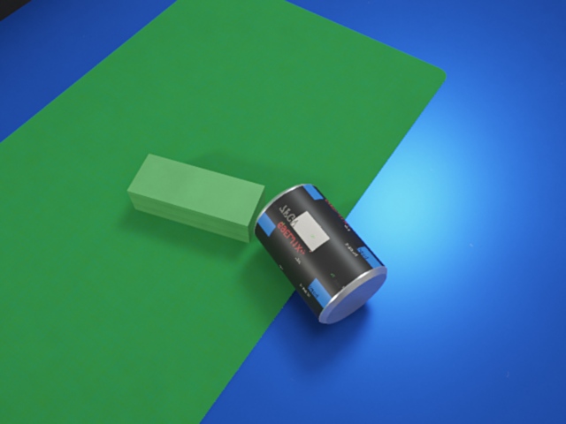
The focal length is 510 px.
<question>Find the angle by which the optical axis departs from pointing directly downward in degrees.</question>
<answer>31</answer>
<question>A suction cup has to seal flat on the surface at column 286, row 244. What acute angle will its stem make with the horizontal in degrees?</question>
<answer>43</answer>
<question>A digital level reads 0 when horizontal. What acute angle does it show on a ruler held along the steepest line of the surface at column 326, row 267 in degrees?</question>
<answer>24</answer>
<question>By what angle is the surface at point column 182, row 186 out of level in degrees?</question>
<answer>0</answer>
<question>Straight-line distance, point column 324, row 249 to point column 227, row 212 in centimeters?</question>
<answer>11</answer>
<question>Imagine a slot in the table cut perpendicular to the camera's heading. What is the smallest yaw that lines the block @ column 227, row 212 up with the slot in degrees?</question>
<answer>18</answer>
